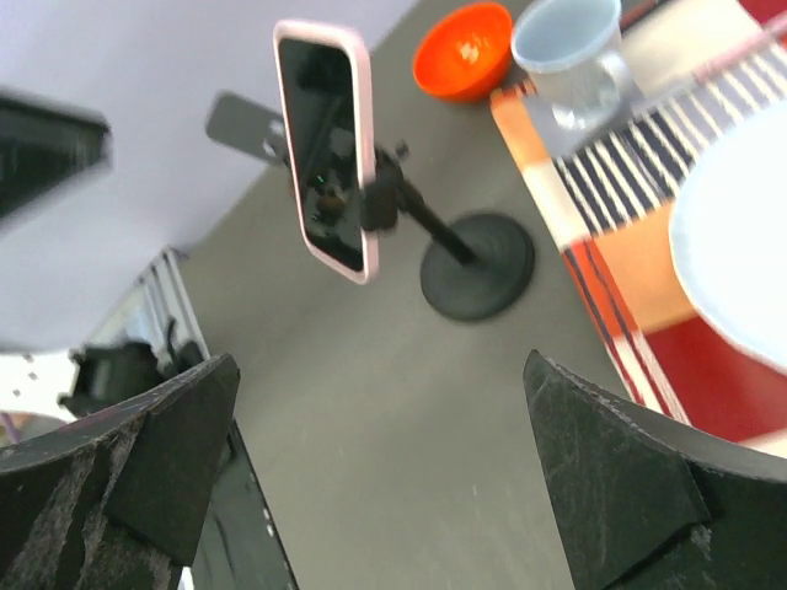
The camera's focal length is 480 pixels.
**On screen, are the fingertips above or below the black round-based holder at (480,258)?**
below

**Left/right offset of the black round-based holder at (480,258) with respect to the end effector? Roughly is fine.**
right by 8 cm

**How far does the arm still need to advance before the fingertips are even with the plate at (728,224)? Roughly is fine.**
17 cm

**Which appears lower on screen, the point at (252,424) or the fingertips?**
the point at (252,424)

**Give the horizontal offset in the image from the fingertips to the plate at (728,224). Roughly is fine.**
right by 24 cm

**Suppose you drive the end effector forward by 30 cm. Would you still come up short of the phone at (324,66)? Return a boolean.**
false

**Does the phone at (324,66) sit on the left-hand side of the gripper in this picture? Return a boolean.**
true

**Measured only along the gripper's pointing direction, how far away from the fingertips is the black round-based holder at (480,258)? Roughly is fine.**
23 cm

